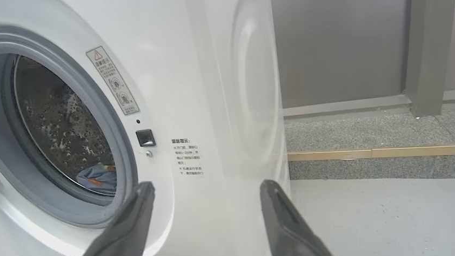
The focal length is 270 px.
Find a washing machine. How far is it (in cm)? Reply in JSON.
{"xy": [82, 66], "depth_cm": 32.1}
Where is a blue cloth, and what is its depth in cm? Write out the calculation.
Pixel: (97, 177)
Opposite edges: (95, 190), (100, 163)
Size in pixels = sqrt((100 - 95)**2 + (190 - 163)**2) = 27 px
Physical size ~ 5.6 cm
Depth = focal length * physical size / size in pixels = 270 * 5.6 / 27 = 56.0 cm
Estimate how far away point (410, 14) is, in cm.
89.0
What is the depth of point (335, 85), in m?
1.079
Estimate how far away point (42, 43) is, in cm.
32.3
